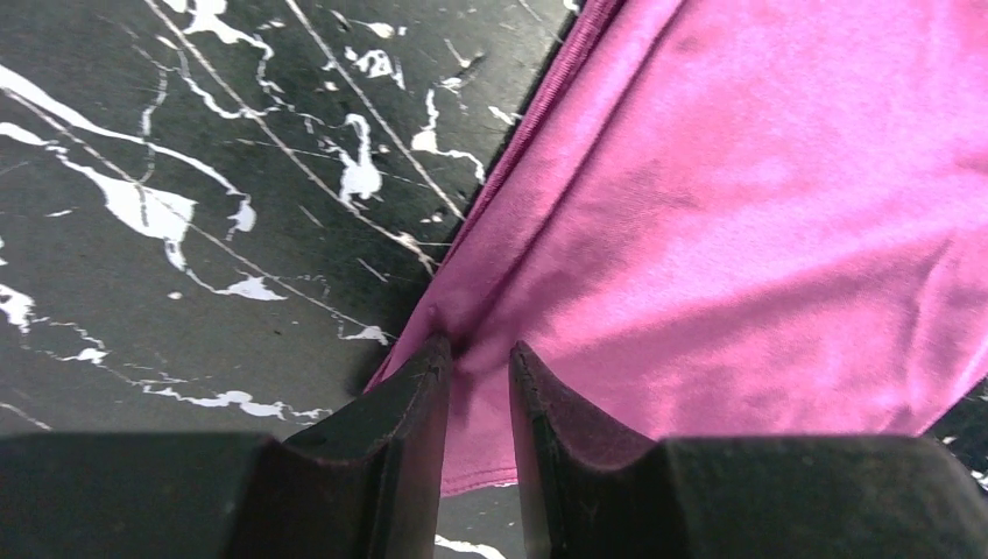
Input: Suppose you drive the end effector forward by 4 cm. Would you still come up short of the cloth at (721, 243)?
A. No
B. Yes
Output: A. No
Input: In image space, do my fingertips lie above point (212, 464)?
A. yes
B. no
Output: A. yes
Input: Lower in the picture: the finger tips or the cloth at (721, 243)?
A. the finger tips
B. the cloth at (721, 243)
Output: A. the finger tips
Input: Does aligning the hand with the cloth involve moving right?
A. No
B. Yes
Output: B. Yes
